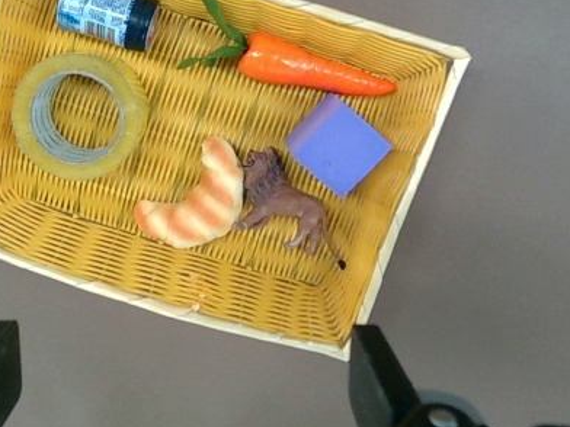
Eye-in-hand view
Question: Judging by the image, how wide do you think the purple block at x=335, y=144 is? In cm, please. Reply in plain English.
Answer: The estimated width of the purple block at x=335, y=144 is 7.2 cm.

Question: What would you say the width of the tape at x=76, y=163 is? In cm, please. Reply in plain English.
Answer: For the tape at x=76, y=163, the width is 11.5 cm.

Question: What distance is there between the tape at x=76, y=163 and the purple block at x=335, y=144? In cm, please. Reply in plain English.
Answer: The estimated distance from the purple block at x=335, y=144 to the tape at x=76, y=163 is 22.5 cm.

